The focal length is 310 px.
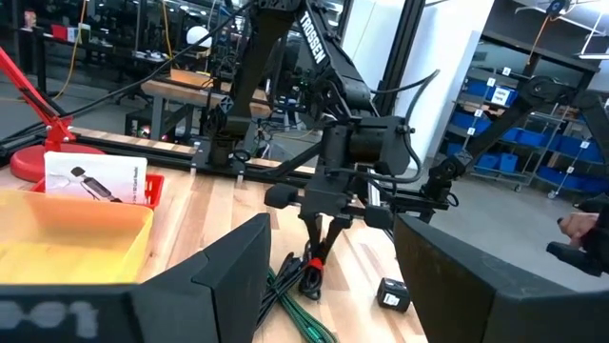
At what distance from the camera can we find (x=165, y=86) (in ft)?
6.38

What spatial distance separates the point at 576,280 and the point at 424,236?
3.45m

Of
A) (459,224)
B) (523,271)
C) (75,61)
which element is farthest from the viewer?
(75,61)

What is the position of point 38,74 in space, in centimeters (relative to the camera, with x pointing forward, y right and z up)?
(372.2, -326.7, 121.5)

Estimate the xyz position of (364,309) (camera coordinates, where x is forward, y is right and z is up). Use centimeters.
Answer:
(42.0, 8.0, -18.4)

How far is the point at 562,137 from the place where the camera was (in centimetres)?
500.0

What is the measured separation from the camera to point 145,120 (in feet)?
8.53

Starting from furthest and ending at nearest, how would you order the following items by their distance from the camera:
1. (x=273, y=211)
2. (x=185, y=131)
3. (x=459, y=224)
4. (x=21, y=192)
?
(x=185, y=131) > (x=459, y=224) > (x=273, y=211) > (x=21, y=192)

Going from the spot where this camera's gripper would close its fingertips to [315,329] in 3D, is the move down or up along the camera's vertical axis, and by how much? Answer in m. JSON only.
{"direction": "down", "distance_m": 0.159}

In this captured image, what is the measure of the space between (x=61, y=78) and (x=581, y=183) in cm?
779.8

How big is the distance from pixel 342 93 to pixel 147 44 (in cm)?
399.8

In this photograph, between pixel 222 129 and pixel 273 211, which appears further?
pixel 222 129

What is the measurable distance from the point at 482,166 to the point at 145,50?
5.16m

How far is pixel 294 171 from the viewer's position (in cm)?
83.6

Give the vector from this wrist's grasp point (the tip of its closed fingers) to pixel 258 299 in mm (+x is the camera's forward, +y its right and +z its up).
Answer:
(-20, -24, -17)

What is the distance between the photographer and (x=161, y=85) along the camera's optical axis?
1.96 meters

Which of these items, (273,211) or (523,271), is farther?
(273,211)

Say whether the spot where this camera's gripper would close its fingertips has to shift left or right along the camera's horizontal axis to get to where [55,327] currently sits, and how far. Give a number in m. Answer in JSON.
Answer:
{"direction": "left", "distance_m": 0.039}

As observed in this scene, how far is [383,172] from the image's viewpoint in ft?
1.32

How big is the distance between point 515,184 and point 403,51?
18.311 feet

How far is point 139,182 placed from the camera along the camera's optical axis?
1.467 ft

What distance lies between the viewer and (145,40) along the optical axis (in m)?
3.61

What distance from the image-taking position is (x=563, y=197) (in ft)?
16.85

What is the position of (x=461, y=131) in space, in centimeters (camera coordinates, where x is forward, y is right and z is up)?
(466.0, 236.3, 64.6)

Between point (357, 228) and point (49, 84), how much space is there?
4963 millimetres

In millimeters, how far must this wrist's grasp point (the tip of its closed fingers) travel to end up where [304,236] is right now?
464

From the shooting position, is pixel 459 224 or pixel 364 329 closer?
pixel 364 329
